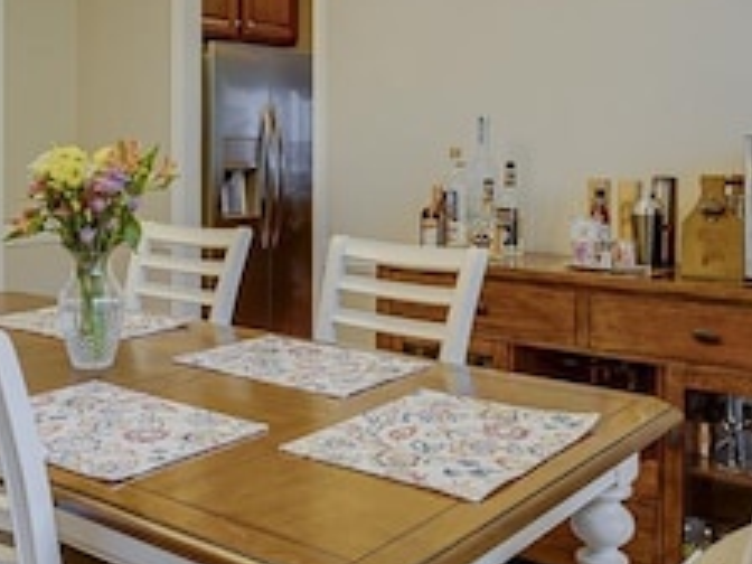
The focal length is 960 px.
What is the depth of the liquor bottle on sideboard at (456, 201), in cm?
311.3
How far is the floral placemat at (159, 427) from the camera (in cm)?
162.8
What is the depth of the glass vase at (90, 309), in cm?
205.1
